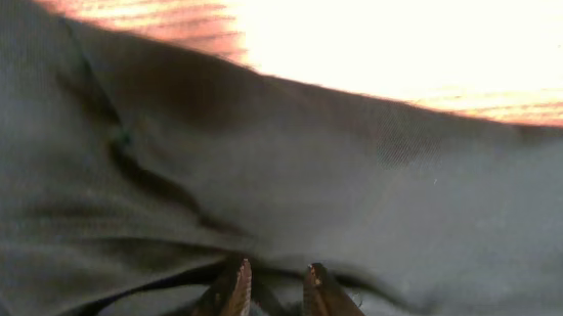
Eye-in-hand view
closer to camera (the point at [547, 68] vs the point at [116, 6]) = The point at [116, 6]
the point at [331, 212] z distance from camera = 18 centimeters
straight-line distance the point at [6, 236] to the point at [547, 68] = 29 centimeters
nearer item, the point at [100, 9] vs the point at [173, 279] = The point at [100, 9]
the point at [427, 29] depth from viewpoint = 16 centimeters
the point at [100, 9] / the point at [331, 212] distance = 15 centimeters
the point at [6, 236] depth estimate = 16 centimeters
